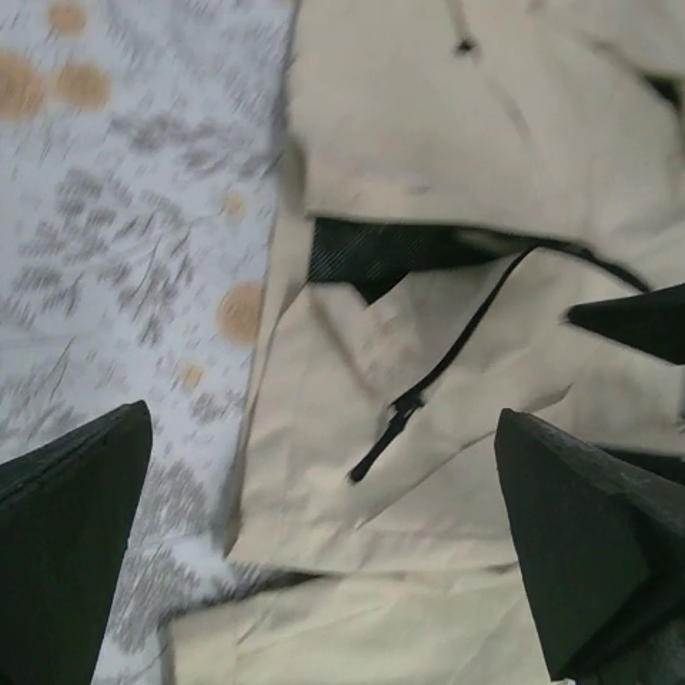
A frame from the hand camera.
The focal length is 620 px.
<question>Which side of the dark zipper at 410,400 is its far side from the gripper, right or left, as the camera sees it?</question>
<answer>right</answer>
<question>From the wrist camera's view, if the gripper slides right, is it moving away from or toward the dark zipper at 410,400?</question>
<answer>toward</answer>
